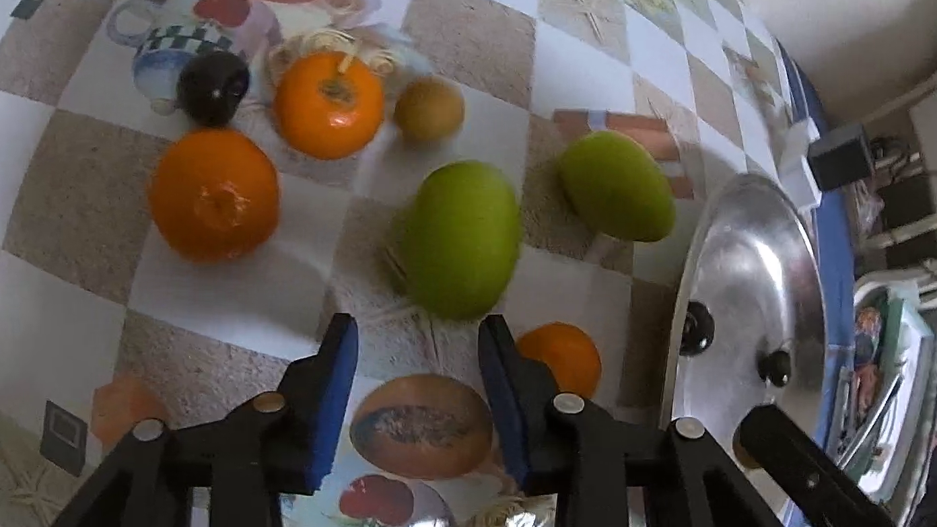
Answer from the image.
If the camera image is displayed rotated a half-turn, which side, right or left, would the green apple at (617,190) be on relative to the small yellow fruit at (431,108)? Left.
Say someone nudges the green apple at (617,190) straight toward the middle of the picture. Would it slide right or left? Left.
